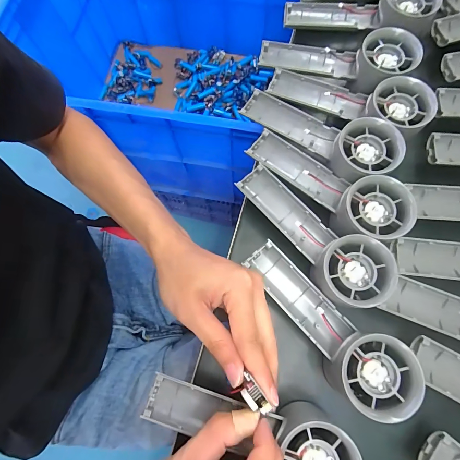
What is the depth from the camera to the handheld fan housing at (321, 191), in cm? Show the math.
Opposite edges: (246, 153), (416, 217)
True size parallel to the image plane ≈ 17.1 cm
Size in the image = sqrt((416 - 246)^2 + (217 - 153)^2) = 182 px
Focal length ≈ 290 px
Distance from the camera = focal length * true size / size in the image = 290 * 17.1 / 182 = 27.2 cm
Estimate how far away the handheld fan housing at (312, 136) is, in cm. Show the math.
Opposite edges: (240, 111), (405, 151)
True size parallel to the image plane ≈ 17.0 cm
Size in the image = sqrt((405 - 240)^2 + (151 - 111)^2) = 170 px
Distance from the camera = focal length * true size / size in the image = 290 * 17.0 / 170 = 29.0 cm
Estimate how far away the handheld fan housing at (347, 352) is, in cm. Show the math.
Opposite edges: (247, 258), (417, 410)
True size parallel to the image plane ≈ 19.1 cm
Size in the image = sqrt((417 - 247)^2 + (410 - 258)^2) = 228 px
Distance from the camera = focal length * true size / size in the image = 290 * 19.1 / 228 = 24.3 cm
